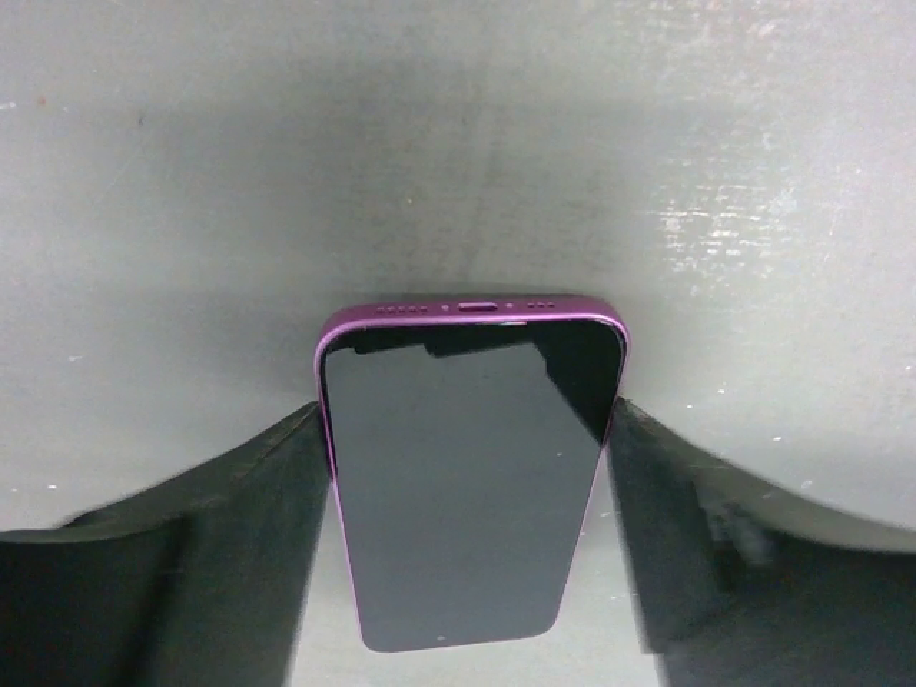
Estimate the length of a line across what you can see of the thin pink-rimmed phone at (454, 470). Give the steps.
Actual size ≈ 7.3 cm
Edge pixels: (334, 482), (599, 457)
Apparent size = √((599 − 334)² + (482 − 457)²) = 266 px
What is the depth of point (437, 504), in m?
0.163
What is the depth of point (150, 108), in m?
0.107
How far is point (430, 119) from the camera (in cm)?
10.6
